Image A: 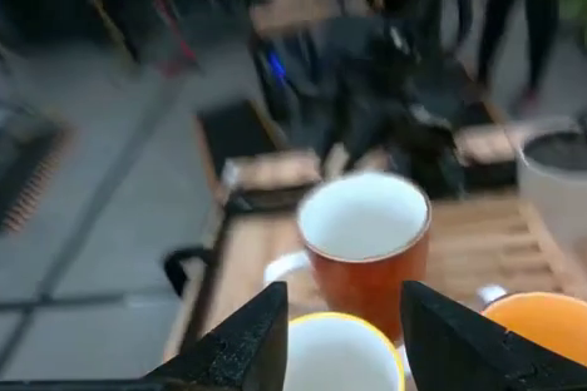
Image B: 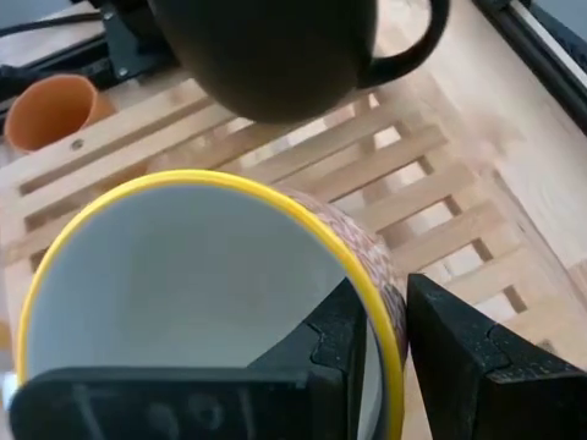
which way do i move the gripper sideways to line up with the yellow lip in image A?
Right.
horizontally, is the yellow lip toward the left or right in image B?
Left.
